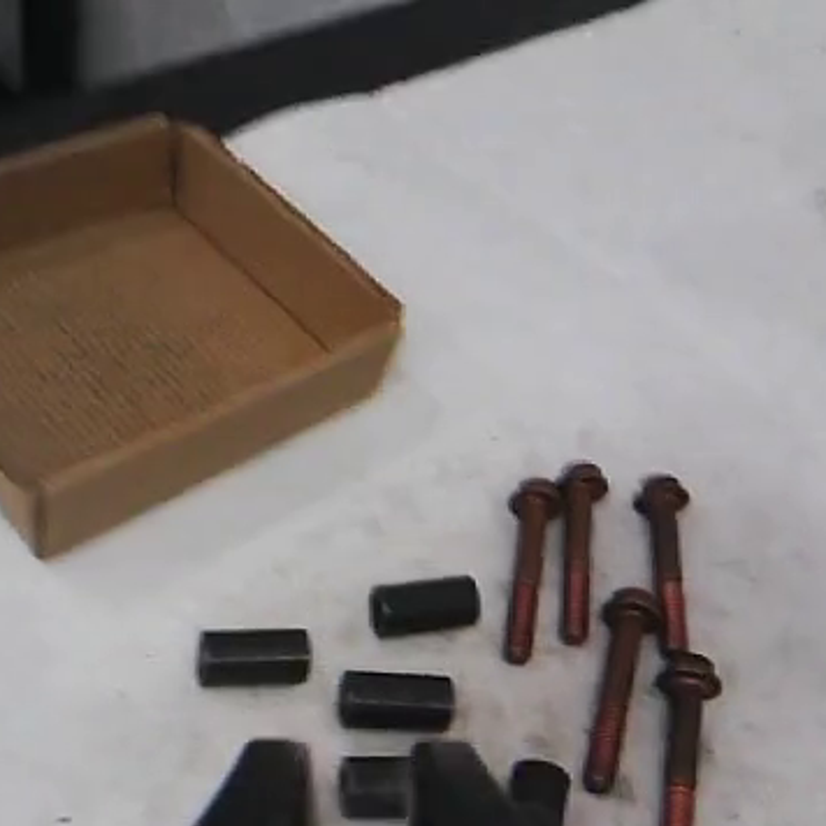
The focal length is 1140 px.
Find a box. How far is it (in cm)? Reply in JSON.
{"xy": [219, 455], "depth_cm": 40.4}
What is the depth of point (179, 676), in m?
0.361
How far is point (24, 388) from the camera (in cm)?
43.0
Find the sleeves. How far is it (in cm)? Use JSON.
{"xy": [397, 697], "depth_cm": 34.8}
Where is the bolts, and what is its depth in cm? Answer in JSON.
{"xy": [613, 687], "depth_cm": 37.4}
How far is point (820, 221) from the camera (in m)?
0.585
